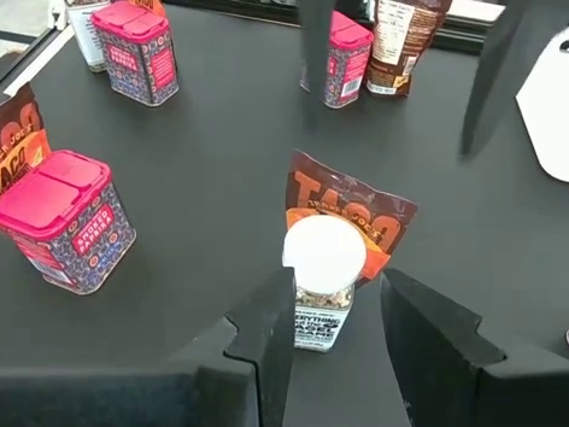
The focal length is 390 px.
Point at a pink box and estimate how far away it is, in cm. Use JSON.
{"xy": [57, 212], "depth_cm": 23.6}
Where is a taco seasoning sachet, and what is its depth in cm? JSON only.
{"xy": [409, 18], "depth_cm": 41.2}
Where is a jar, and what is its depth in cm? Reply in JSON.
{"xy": [326, 251], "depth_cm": 21.0}
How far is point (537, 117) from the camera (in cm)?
45.4
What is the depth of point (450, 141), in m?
0.45
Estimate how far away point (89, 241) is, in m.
0.27
